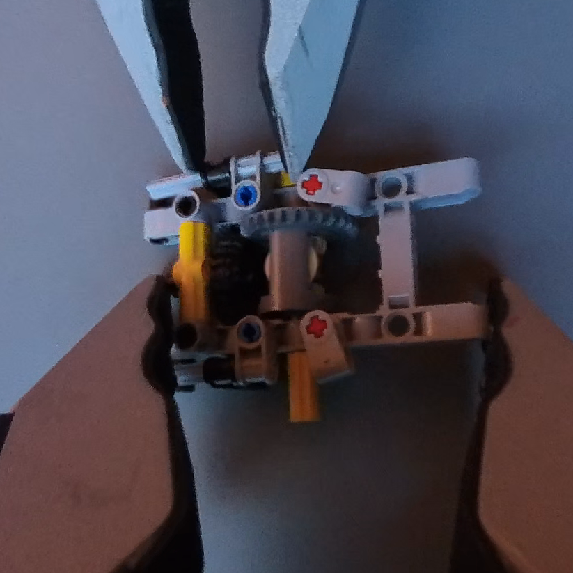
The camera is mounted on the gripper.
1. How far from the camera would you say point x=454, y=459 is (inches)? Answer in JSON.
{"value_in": 5.5}
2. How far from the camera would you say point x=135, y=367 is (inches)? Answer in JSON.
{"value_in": 3.9}
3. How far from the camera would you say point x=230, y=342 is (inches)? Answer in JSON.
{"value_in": 5.3}
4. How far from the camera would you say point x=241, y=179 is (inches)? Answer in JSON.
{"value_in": 5.4}
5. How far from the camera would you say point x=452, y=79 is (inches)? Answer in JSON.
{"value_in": 6.4}
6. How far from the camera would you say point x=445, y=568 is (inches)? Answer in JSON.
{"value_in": 5.3}
